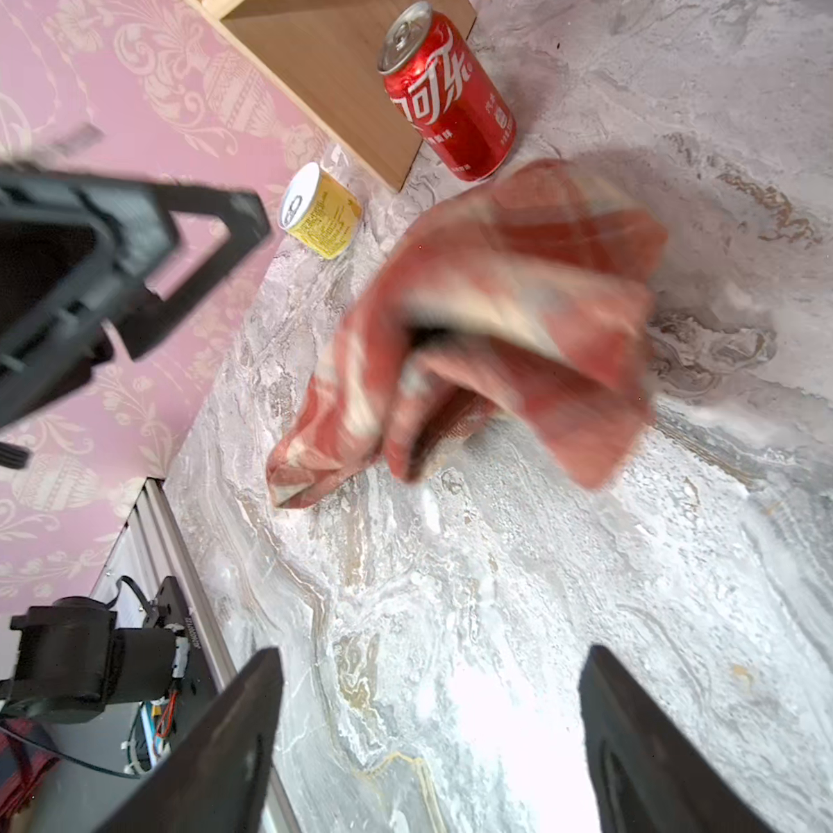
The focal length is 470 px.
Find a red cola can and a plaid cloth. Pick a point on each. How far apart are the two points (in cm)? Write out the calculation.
Red cola can: pixel (444, 94), depth ≈ 34.1 cm
Plaid cloth: pixel (504, 307), depth ≈ 17.2 cm
Gap in the image plane ≈ 18.0 cm
Depth gap = 34.1 − 17.2 = 16.9 cm
Straight-line distance = √(gap in the image plane² + depth gap²) = √(18.0² + 16.9²) = 24.7 cm
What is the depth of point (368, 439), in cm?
29.3
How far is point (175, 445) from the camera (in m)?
0.729
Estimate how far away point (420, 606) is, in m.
0.321
